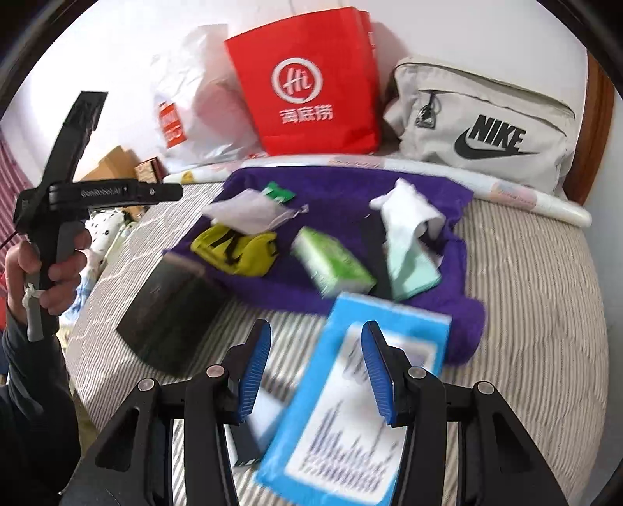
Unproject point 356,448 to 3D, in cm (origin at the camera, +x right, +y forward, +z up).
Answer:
(2.4, 11.0, -10.9)

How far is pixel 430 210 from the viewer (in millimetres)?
205

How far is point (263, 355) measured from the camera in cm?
10.3

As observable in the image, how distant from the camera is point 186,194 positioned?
45.6 centimetres

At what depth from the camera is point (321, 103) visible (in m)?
0.327

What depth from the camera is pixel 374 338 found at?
0.101 meters

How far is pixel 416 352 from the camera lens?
140mm

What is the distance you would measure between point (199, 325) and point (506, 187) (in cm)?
43.7

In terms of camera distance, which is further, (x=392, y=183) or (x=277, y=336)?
(x=392, y=183)

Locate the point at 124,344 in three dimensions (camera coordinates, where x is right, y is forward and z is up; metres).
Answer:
(-0.284, 0.254, -0.118)

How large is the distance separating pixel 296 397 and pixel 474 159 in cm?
36.3

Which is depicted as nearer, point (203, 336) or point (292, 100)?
point (203, 336)

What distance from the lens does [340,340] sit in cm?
15.7

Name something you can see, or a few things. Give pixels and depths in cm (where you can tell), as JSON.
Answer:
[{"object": "grey Nike bag", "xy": [486, 120], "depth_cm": 22.6}, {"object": "mint cloth", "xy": [412, 268], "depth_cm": 21.4}, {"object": "grey mesh pouch", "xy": [245, 212]}, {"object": "white sock", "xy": [409, 210], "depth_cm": 20.8}, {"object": "blue tissue packet", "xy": [366, 390]}, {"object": "dark box", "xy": [171, 311], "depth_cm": 20.0}]

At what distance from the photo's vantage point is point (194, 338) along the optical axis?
0.230 m

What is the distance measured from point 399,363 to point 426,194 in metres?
0.258

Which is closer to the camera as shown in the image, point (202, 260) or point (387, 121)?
point (202, 260)

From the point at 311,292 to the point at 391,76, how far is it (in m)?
0.377
